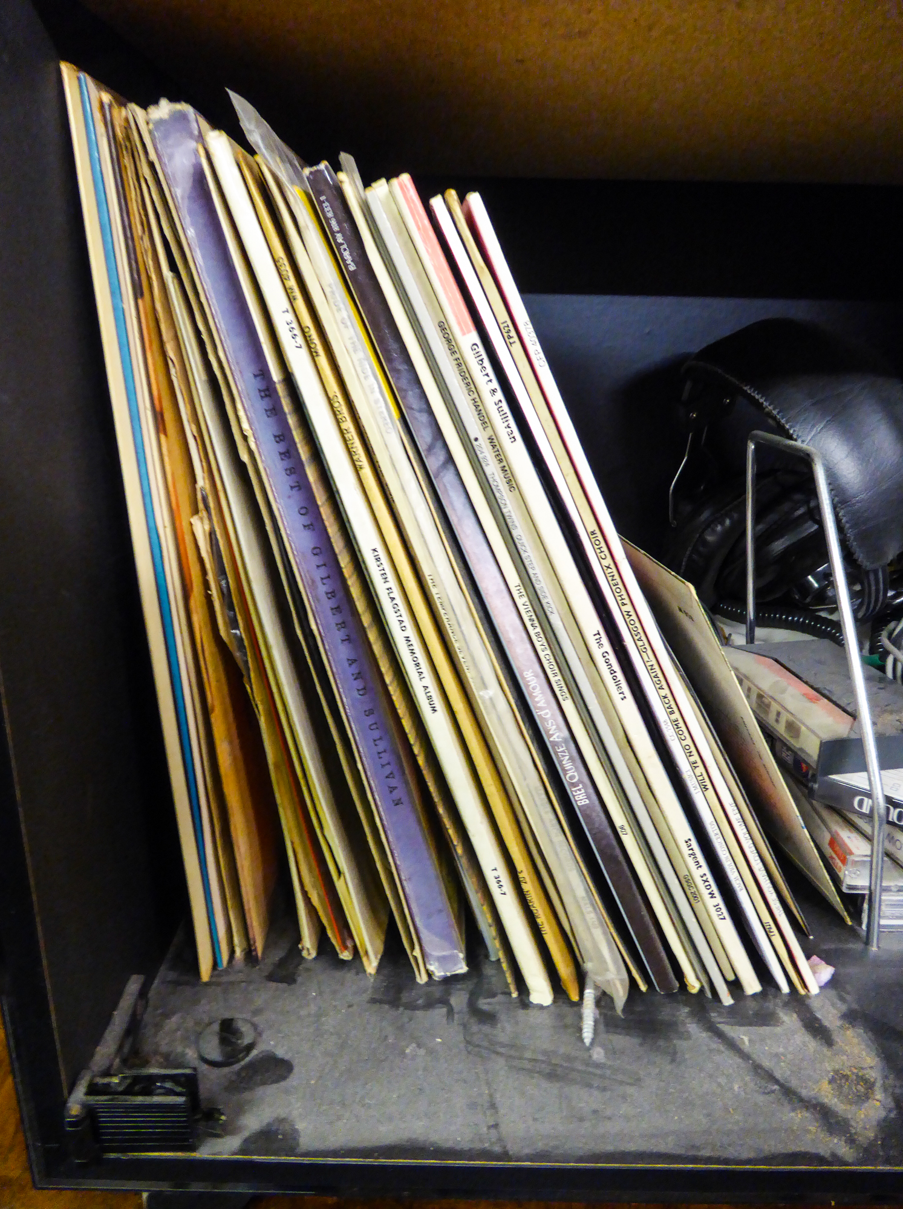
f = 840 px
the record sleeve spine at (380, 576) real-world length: 31.0 centimeters
